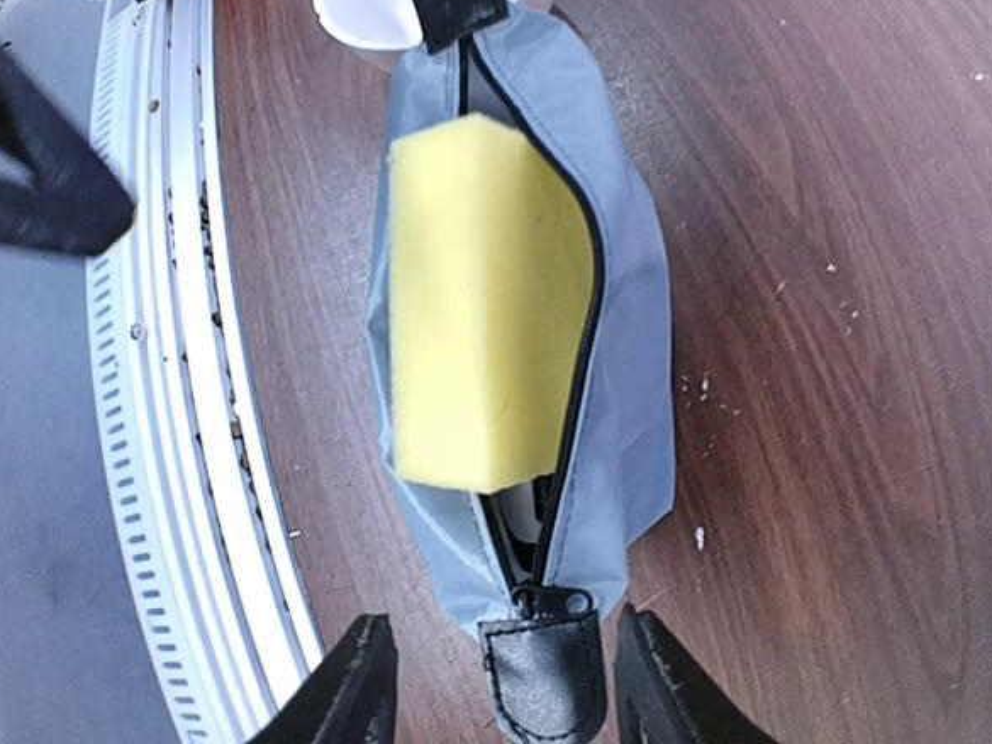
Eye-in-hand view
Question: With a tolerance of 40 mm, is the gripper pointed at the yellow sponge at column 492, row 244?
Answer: no

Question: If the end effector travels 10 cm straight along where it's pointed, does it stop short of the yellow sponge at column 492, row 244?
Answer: no

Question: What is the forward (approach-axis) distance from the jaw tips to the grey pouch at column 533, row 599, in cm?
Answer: Estimated 3.1 cm.

